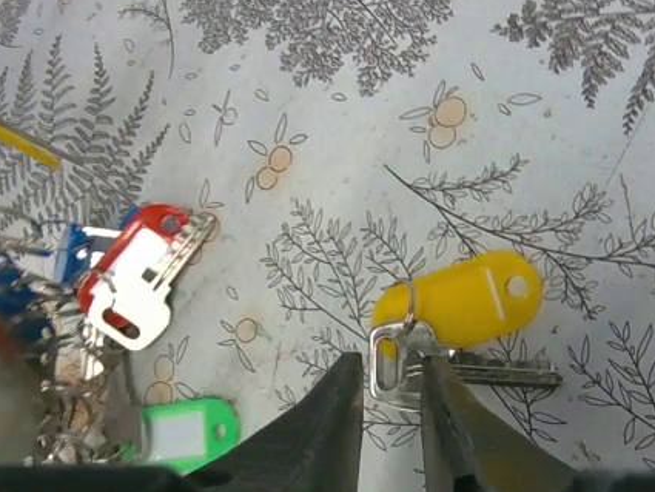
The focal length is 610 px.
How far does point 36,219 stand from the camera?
270 mm

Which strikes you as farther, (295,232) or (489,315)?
(295,232)

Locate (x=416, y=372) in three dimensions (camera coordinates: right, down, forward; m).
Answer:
(0.024, 0.034, 0.157)

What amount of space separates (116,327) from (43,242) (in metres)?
0.071

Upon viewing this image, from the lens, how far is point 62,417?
0.696 feet

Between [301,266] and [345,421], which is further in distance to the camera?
[301,266]

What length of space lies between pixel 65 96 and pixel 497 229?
209 mm

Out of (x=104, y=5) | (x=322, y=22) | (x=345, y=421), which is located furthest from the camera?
(x=104, y=5)

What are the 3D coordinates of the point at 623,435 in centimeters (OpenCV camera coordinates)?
(6.9, 4.4, 13.2)

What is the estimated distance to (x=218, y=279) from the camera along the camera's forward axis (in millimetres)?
209

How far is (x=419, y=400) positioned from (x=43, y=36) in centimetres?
25.3

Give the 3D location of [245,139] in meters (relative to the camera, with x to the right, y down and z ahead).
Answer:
(-0.028, -0.037, 0.219)

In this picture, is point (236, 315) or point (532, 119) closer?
point (532, 119)

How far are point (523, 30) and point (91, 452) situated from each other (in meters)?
0.190

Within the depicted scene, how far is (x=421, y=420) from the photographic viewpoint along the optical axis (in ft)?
0.494

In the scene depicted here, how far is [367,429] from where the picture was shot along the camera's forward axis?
0.166 metres

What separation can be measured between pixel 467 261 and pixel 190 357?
0.102m

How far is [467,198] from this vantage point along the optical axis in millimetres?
169

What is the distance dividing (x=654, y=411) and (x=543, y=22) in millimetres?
111

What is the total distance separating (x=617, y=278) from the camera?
0.466 feet

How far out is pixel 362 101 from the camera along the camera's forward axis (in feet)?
0.646

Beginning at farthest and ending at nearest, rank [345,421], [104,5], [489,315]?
[104,5]
[489,315]
[345,421]

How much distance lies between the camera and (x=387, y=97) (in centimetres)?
19.2
